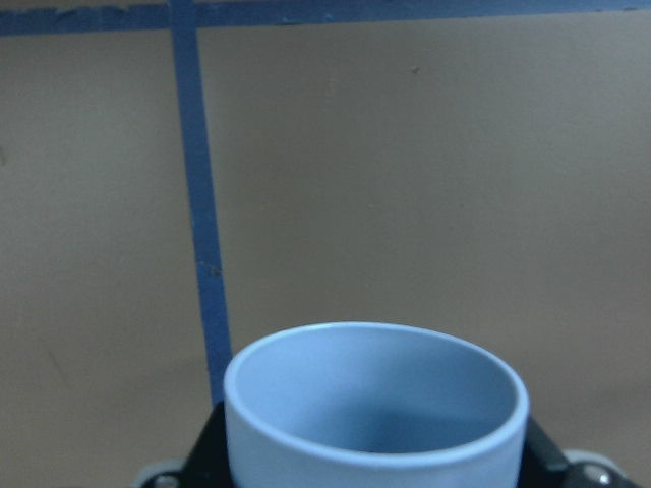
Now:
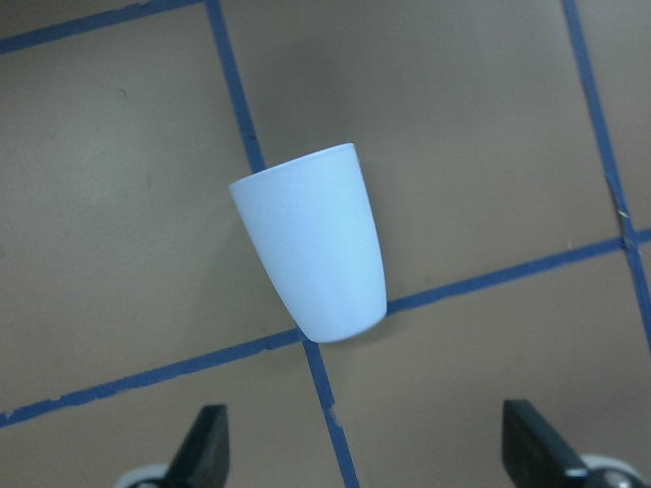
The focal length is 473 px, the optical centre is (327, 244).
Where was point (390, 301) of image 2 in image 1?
out of view
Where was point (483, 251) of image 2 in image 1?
out of view
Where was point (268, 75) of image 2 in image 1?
[262, 171]
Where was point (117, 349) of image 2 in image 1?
out of view
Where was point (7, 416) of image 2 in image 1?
out of view
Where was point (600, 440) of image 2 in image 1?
out of view
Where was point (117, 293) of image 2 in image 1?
out of view
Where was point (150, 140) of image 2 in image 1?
[37, 241]
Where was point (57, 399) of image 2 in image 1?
out of view
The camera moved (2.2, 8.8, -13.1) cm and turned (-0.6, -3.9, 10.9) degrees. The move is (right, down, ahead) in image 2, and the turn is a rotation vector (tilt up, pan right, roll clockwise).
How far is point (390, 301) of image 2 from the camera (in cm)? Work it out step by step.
Same point in image 1: out of view, so can't triangulate
Estimated depth ~ 33.3 cm
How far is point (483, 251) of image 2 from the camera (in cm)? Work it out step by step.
Same point in image 1: out of view, so can't triangulate
Estimated depth ~ 33.5 cm
